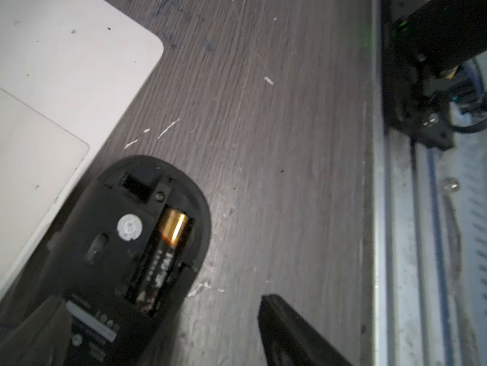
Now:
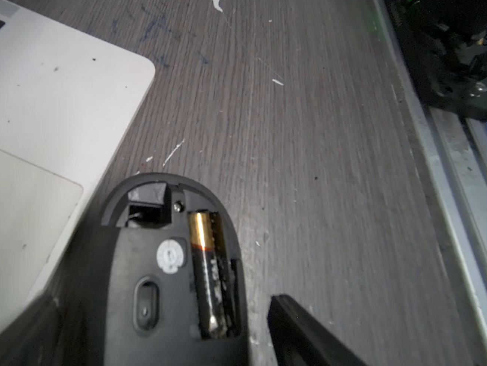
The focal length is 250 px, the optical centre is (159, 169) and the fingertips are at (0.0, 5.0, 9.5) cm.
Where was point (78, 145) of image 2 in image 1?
[88, 108]
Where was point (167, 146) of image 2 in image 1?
[164, 122]
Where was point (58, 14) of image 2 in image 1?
out of view
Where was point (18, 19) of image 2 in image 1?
out of view
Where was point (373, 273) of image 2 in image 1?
[308, 252]
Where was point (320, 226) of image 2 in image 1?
[276, 210]
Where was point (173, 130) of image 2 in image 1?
[170, 108]
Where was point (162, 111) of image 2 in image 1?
[163, 89]
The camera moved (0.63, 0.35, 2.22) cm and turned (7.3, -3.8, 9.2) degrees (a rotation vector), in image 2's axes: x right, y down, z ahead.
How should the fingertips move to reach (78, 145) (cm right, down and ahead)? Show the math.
Same point in image 1: (88, 108)
Lens distortion: small
With the camera's turn undone = (88, 108) rotated by (-7.3, 3.8, -9.2) degrees = (101, 152)
Shift in x = 101 - 78 = 23 px
Pixels from centre = 101 - 159 = -58 px
Depth = (focal length · move right - pixels from centre · move ahead) / shift = (250 · 0.63 - (-58) · 2.22) / 23 = (157.5 - (-128.76)) / 23 = 286.26 / 23 = 12.4 cm
Right of the camera = (x - centre x) · depth / focal length = (78 - 159) · 12.4 / 250 = -4.0 cm
Down from the camera = (y - centre y) · depth / focal length = (145 - 169) · 12.4 / 250 = -1.2 cm
Offset = (right, down, depth) - fingertips = (-4.0, -1.2, 12.4) - (0.0, 5.0, 9.5) = (-4.0, -6.2, 2.9) cm
Is that point where the fingertips would close? no
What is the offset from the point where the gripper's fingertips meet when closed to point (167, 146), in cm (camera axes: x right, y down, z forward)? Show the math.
Same point in image 1: (164, 122)
Lens distortion: small
With the camera's turn undone = (164, 122) rotated by (-7.3, 3.8, -9.2) degrees = (175, 153)
Shift in x = 175 - 167 = 8 px, too small to triangulate
Depth ≈ 14.0 cm
Right of the camera = (x - centre x) · depth / focal length = (167 - 159) · 14.0 / 250 = 0.4 cm
Down from the camera = (y - centre y) · depth / focal length = (146 - 169) · 14.0 / 250 = -1.3 cm
Offset = (right, down, depth) - fingertips = (0.4, -1.3, 14.0) - (0.0, 5.0, 9.5) = (0.4, -6.3, 4.5) cm
Is that point where the fingertips would close? no
